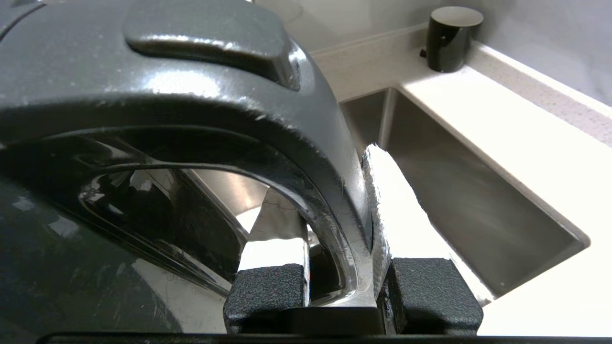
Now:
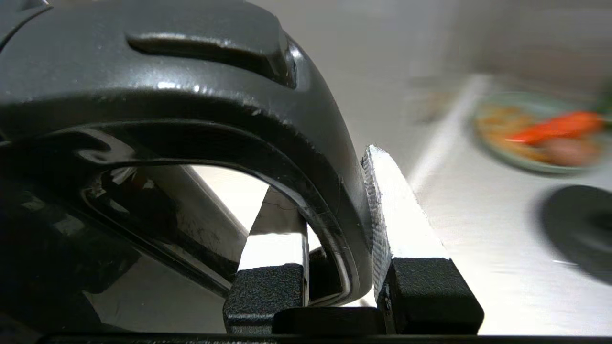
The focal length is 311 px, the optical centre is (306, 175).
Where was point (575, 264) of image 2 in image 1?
out of view
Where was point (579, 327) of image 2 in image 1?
out of view
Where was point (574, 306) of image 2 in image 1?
out of view
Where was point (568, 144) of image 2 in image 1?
out of view
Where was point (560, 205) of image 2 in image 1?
out of view
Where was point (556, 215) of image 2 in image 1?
out of view
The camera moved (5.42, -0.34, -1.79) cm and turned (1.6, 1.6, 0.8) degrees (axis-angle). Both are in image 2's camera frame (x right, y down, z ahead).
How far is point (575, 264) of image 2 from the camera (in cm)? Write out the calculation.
Match in image 1: out of view, so can't triangulate
Estimated depth ≈ 37.8 cm
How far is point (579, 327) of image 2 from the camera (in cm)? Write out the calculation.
Match in image 1: out of view, so can't triangulate
Estimated depth ≈ 32.8 cm
